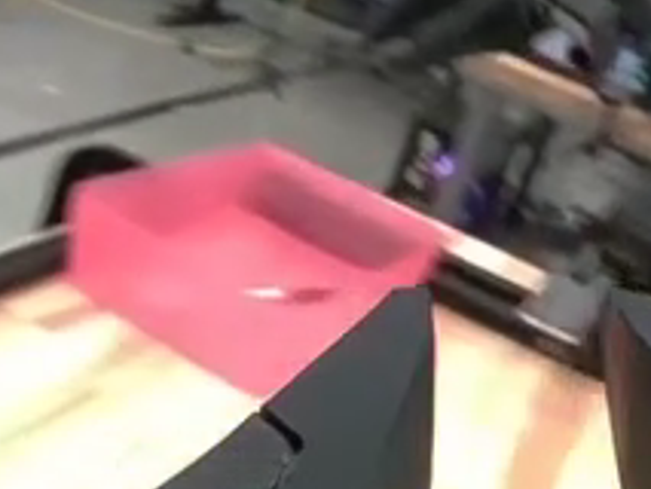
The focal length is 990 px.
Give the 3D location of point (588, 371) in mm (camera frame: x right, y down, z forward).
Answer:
(218, 104, 810)

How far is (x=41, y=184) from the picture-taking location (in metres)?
2.71

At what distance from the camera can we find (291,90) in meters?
4.25

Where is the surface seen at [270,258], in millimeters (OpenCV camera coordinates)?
(-42, 10, 818)

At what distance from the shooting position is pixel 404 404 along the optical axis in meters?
0.08

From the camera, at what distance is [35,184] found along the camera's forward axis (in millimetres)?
2699

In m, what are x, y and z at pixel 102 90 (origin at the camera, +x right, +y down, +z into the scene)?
(-0.770, -0.545, 3.520)

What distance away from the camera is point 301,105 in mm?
4097

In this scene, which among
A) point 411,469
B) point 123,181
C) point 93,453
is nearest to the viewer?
point 411,469

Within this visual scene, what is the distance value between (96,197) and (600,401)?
16.10 inches

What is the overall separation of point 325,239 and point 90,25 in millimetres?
3578

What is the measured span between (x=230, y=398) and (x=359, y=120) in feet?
11.72

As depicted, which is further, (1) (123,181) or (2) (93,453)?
(1) (123,181)

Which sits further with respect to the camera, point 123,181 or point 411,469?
point 123,181

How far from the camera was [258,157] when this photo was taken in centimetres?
85.8

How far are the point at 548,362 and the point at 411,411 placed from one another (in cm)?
74.7

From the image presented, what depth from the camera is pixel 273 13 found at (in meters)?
4.75

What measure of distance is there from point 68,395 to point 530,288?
0.46 meters

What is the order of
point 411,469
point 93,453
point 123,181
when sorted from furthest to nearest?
point 123,181
point 93,453
point 411,469

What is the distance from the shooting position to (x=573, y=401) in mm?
755

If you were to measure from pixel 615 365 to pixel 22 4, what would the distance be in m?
4.37

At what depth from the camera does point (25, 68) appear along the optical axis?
137.24 inches
